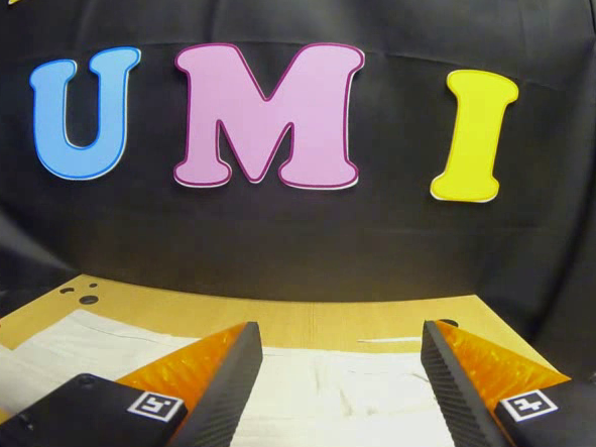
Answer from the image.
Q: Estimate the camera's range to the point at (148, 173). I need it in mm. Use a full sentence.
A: The point at (148, 173) has a depth from the camera of 563 mm.
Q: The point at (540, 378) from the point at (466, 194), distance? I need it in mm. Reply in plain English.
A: Straight-line distance, the point at (540, 378) to the point at (466, 194): 604 mm.
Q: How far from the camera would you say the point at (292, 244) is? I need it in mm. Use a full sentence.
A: Relative to the camera, the point at (292, 244) sits at a depth of 630 mm.
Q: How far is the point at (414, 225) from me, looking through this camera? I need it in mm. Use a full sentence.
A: The estimated depth of the point at (414, 225) from the camera is 627 mm.
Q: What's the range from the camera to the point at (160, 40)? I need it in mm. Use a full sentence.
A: The point at (160, 40) appears at a camera distance of 468 mm.
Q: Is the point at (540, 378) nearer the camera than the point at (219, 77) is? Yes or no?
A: yes
